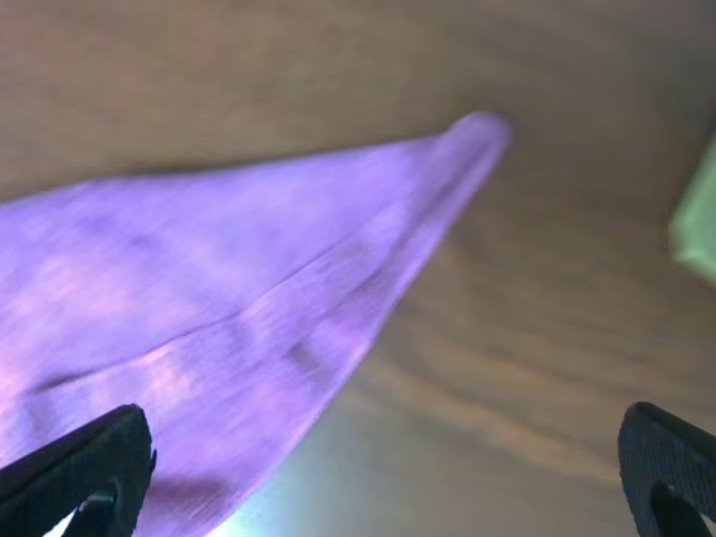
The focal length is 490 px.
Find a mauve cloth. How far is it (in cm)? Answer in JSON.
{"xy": [184, 293], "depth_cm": 24.5}
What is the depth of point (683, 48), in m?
0.248
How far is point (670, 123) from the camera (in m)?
0.247
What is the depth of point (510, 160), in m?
0.246
